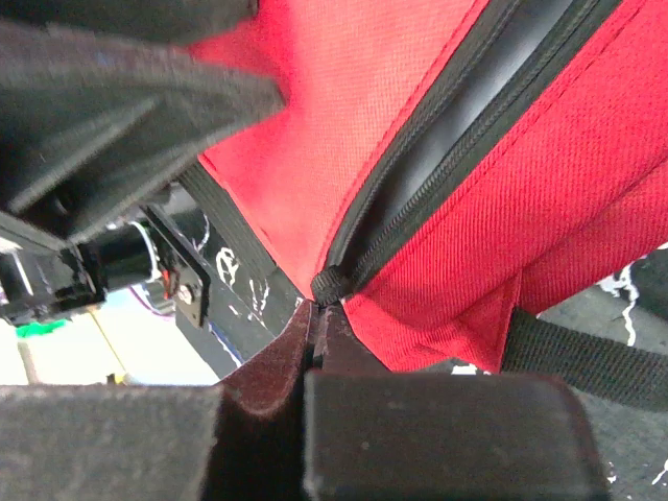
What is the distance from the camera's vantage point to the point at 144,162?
14.0 centimetres

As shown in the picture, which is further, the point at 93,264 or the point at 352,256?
the point at 93,264

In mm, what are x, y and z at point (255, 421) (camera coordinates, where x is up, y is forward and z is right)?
(-17, 44, -8)

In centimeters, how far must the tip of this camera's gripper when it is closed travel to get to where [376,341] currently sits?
2.3

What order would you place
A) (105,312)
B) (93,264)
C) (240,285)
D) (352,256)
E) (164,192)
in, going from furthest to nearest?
(105,312), (93,264), (240,285), (164,192), (352,256)

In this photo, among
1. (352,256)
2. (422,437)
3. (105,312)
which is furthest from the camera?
(105,312)

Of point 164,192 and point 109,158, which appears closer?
point 109,158

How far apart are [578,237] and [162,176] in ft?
0.40

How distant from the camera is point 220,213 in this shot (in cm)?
34.8

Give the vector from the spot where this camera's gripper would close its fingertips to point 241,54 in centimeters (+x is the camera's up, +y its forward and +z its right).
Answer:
(8.7, 0.9, -2.8)

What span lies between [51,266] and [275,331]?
0.648 ft

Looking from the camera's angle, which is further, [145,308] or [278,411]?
[145,308]

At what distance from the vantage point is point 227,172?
8.46 inches

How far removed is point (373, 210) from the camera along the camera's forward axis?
13.2cm

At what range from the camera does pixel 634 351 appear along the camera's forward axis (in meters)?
0.13

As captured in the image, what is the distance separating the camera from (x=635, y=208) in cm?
11.1

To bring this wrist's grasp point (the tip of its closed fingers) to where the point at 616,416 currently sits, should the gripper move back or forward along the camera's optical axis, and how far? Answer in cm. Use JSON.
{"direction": "forward", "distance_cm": 2.9}

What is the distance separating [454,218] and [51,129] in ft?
0.35

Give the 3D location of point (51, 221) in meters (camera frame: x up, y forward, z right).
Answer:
(0.008, 0.134, -0.083)

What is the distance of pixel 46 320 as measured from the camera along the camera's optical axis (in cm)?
39.1

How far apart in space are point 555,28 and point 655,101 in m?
0.03

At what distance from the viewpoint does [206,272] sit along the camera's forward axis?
0.42 metres

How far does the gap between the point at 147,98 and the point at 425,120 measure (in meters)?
0.07

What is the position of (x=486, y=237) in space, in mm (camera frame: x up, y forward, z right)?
(3, 120, 41)

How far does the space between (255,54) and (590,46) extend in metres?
0.11

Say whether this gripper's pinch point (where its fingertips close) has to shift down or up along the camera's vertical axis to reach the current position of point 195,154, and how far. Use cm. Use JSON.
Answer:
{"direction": "up", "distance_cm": 4.9}

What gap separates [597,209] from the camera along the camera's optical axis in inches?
4.25
